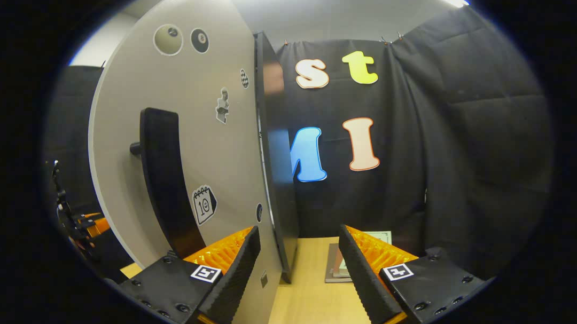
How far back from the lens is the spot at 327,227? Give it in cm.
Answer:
78.7
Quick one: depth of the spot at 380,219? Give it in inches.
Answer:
28.8
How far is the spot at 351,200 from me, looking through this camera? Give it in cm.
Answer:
77.3
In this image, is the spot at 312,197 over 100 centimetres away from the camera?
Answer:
No
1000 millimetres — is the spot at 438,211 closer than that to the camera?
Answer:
Yes
